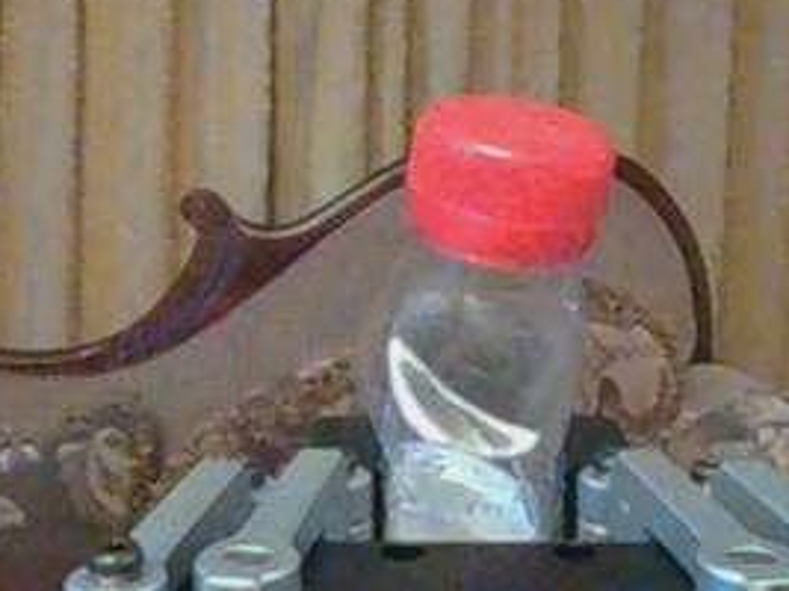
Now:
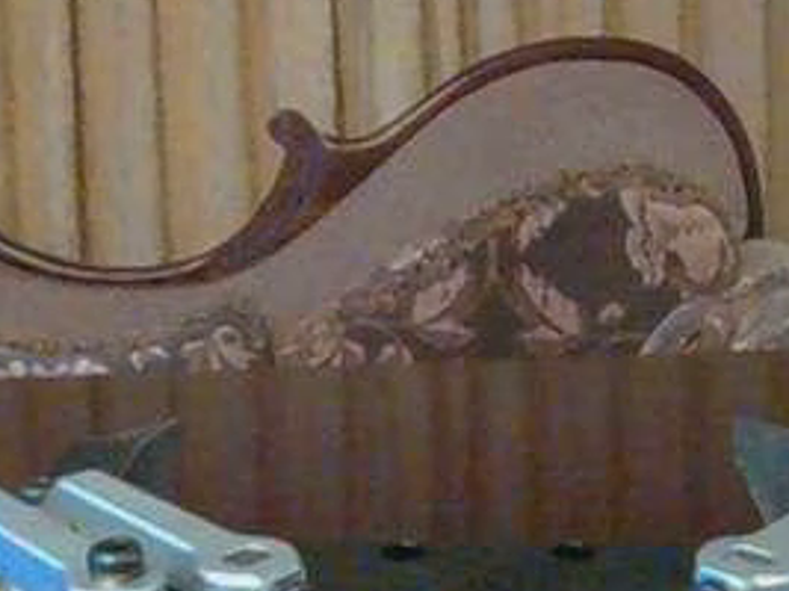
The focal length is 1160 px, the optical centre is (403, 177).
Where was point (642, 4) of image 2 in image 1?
[600, 101]
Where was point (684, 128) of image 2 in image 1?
[632, 239]
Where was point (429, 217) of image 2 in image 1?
[347, 319]
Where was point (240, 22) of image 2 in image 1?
[172, 87]
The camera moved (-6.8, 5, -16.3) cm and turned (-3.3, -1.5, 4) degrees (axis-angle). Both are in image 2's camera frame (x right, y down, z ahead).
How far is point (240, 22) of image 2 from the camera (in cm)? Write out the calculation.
In image 1: (172, 87)
Lens distortion: small
With the camera's turn undone = (172, 87) rotated by (3.3, 1.5, -4) degrees = (194, 35)
Shift in x = 194 − 240 = -46 px
Pixels from centre = 194 − 403 = -209 px
Depth = (focal length × move right − pixels from centre × move ahead) / shift = (1160 × (-6.8) − (-209) × (-16.3)) / (-46) = (-7888 − 3406.7) / (-46) = -11294.7 / (-46) = 245.5 cm
